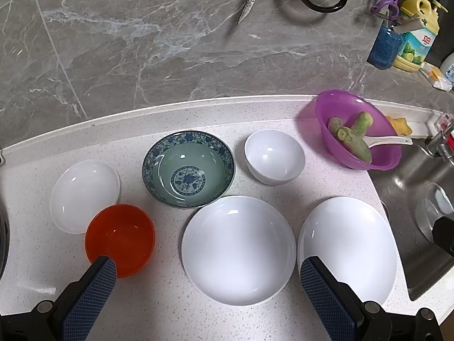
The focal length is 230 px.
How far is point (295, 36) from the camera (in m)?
0.310
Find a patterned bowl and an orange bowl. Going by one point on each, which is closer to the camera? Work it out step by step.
Patterned bowl: pixel (189, 173), depth ≈ 40.6 cm
Orange bowl: pixel (121, 240), depth ≈ 34.9 cm
Comparison: 34.9 < 40.6
Closer to the camera: orange bowl
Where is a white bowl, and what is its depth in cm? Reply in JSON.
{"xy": [274, 156], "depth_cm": 43.4}
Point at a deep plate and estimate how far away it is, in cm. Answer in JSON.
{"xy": [239, 249], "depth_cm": 35.0}
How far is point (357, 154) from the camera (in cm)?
38.1
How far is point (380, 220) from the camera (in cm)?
37.3
